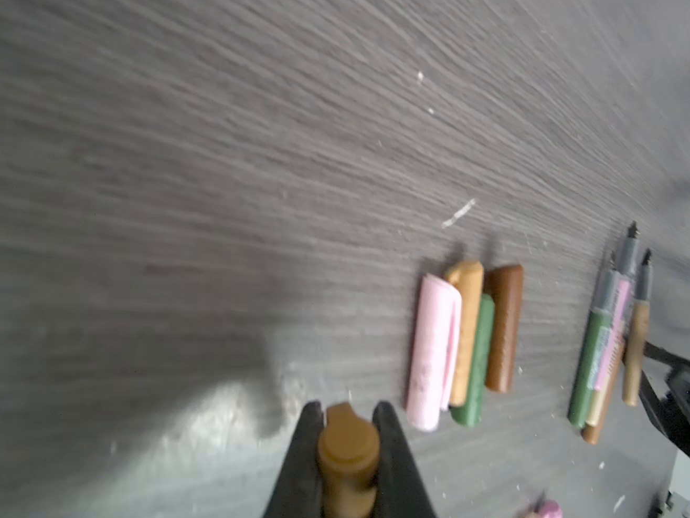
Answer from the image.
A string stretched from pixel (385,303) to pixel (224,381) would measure 6.3 cm.
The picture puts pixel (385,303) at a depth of 13.8 cm.
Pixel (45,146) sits 7.1 cm from the camera.
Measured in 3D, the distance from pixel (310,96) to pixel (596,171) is 21.5 cm.
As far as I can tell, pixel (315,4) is 9.6 cm from the camera.
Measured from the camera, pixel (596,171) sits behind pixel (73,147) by 15.2 cm.
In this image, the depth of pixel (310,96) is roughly 10.2 cm.
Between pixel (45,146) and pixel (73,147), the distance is 0.5 cm.
